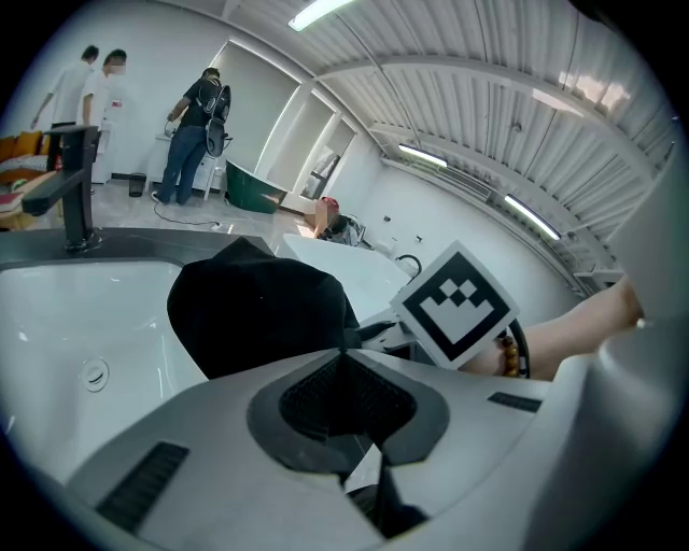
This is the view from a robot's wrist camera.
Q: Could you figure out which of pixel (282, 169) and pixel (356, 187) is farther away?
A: Pixel (356, 187) is further away.
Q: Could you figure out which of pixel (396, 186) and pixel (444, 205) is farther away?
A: Pixel (396, 186) is further away.
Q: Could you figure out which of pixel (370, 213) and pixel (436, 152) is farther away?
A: Pixel (370, 213) is further away.
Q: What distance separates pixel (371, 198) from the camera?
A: Looks like 16.2 ft.
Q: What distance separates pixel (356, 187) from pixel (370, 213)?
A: About 3.0 ft.
